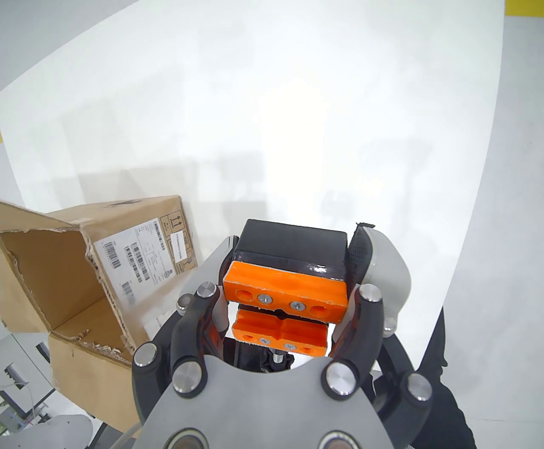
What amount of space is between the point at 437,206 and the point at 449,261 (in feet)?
0.255

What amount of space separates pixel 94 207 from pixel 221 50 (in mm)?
306

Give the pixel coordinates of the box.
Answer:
(85, 263)

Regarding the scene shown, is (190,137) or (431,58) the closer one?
(431,58)

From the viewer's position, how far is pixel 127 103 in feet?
1.062

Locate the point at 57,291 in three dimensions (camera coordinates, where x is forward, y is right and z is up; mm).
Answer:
(418, -447, -129)

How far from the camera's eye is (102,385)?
0.318m

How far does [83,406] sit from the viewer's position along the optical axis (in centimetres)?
33.8

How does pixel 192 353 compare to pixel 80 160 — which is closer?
pixel 192 353

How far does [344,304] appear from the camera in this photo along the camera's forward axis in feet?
0.295

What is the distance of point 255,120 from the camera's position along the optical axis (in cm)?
27.4

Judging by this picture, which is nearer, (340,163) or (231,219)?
(340,163)

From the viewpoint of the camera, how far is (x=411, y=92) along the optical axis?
21.2 cm

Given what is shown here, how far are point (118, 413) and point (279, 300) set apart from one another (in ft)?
1.316

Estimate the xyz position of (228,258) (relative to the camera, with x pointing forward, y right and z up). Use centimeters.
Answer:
(11.2, -2.1, -1.6)

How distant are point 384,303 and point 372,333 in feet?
0.068

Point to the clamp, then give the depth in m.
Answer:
[290, 272], 0.101 m

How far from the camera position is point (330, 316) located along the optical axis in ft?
0.310

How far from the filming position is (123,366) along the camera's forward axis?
0.303 metres
